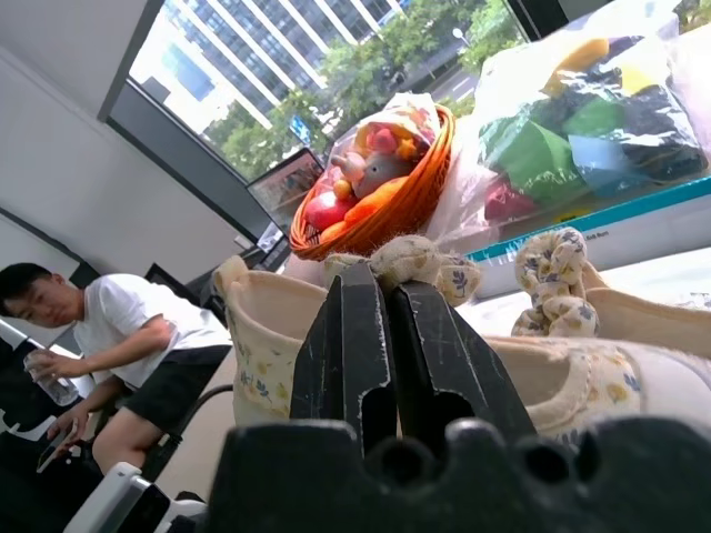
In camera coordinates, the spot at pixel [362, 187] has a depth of 547 millimetres.
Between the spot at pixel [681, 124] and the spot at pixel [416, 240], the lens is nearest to the spot at pixel [416, 240].
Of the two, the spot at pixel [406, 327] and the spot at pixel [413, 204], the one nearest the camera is the spot at pixel [406, 327].
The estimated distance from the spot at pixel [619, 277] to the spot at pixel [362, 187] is 337 millimetres.
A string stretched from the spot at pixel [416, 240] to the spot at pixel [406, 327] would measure 27 millimetres.
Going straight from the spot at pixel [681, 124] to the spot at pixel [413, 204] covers 228 millimetres.
